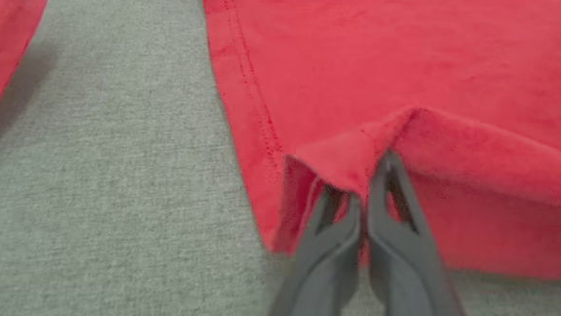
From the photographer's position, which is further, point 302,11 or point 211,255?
point 302,11

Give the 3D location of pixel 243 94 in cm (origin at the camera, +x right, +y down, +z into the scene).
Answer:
(-1.6, -2.8, 20.8)

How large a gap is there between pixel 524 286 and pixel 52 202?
0.531 ft

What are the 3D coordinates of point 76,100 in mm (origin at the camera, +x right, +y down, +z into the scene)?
(-86, -25, 213)

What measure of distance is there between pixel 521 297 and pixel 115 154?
15.4 cm

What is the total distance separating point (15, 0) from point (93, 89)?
0.150 feet

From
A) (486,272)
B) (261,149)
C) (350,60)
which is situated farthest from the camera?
(350,60)

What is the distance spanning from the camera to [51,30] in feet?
0.847

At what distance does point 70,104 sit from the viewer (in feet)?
0.693

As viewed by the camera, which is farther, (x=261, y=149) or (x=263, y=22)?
(x=263, y=22)

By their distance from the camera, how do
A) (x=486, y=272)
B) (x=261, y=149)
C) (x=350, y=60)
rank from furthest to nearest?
(x=350, y=60) → (x=261, y=149) → (x=486, y=272)

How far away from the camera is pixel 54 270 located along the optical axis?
158mm

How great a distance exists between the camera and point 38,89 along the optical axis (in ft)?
0.718

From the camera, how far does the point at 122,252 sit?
0.161m

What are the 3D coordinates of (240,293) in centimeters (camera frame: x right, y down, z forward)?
(-1.2, 4.1, 15.1)

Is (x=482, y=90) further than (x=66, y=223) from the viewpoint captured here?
Yes

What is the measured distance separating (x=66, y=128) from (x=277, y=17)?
0.390 feet

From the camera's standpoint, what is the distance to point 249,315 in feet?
0.480

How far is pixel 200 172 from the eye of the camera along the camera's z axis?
0.597ft

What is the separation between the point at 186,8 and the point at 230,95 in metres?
0.095

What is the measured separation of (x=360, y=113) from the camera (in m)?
0.195

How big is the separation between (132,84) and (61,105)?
1.15 inches

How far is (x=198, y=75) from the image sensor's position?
0.731 ft
